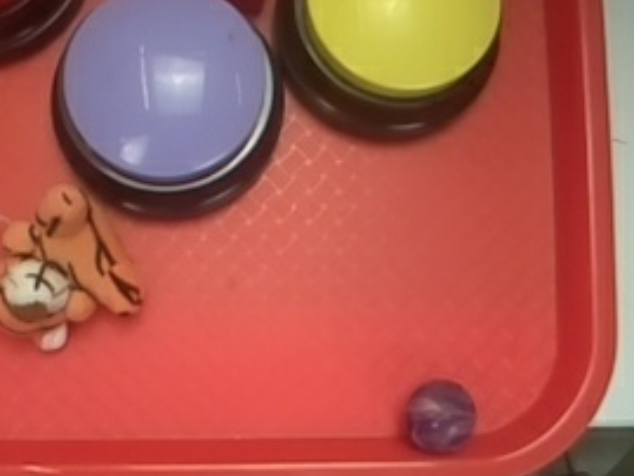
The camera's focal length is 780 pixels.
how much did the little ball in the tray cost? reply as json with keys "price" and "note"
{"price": null, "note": "can't tell the price from a photo"}
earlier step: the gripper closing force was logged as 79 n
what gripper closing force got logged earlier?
it was logged as 79 n.
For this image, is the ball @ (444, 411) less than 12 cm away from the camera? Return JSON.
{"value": false}
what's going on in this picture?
a red tray holds some big round buttons, a striped orange toy figure and a small swirly purple ball near the corner.
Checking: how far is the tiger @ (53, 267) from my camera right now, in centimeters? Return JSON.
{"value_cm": 26.0}
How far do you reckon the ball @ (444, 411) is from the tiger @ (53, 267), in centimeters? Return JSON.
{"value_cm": 14.6}
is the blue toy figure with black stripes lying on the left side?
there's a striped toy on the left, but it's orange, not blue.
